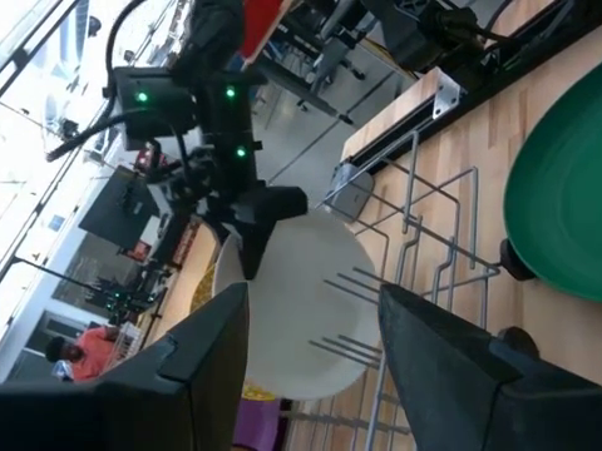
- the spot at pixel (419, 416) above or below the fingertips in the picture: below
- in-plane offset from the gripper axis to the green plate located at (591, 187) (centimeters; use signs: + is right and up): +27.5, -3.4
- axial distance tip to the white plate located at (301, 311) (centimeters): 32.0
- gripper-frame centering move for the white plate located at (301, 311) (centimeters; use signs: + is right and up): +1.6, -19.8
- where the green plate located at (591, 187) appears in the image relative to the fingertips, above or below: above
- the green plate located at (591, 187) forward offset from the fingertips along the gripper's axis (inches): 10.4
